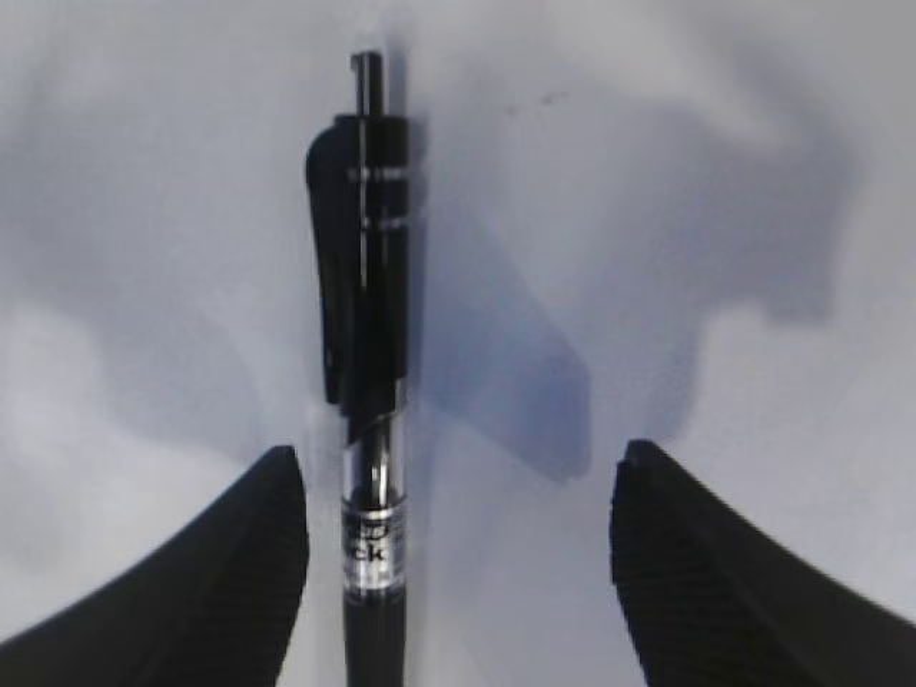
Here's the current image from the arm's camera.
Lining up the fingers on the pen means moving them 14 mm left and 17 mm up.
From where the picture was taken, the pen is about 116 mm away.
